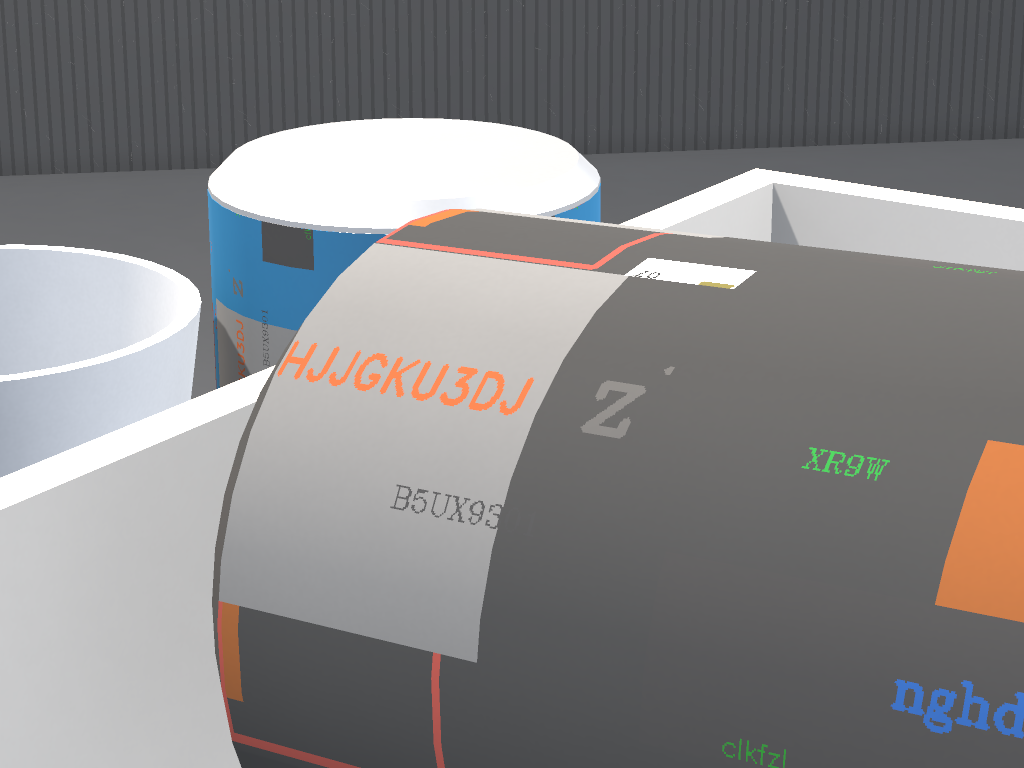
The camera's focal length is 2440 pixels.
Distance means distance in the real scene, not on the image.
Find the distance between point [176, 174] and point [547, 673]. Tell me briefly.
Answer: approx 3.553 meters
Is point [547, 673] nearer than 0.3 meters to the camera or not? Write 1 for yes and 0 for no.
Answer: 1
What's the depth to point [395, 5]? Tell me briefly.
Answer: Roughly 3.731 meters.
